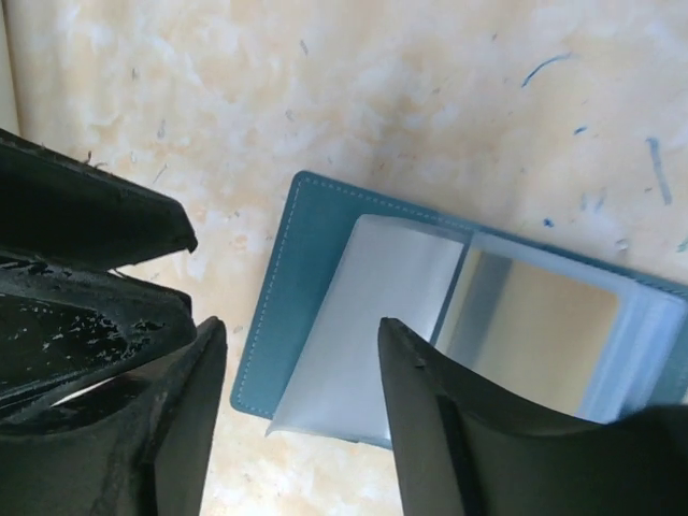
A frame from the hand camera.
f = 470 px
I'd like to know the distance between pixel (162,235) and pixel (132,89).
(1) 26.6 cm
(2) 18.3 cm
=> 2
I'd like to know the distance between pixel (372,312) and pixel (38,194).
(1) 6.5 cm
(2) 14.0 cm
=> 2
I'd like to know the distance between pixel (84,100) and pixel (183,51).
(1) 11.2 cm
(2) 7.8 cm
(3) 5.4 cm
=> 2
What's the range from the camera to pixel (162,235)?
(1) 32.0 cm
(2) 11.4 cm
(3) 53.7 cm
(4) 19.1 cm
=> 2
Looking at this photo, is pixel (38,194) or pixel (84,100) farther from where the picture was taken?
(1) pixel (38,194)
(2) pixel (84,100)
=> 2
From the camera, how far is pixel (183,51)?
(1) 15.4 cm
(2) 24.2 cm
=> 2
